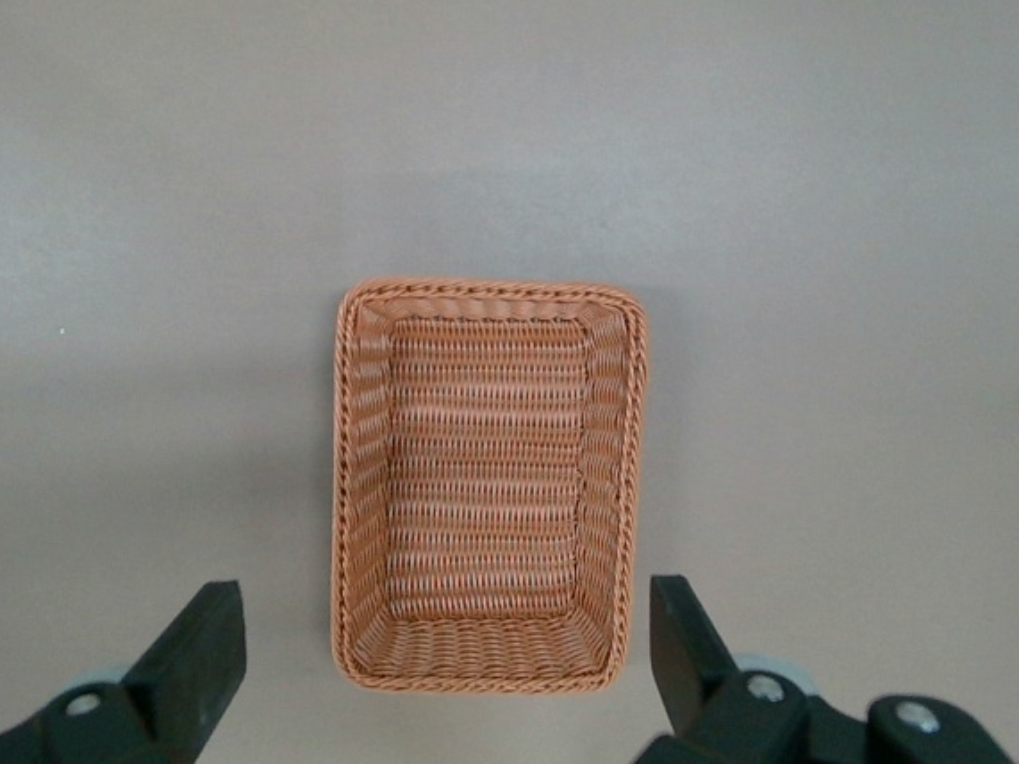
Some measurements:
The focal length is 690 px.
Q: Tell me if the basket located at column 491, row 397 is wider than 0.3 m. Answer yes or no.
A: No.
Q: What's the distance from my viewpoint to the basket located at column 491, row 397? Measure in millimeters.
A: 601
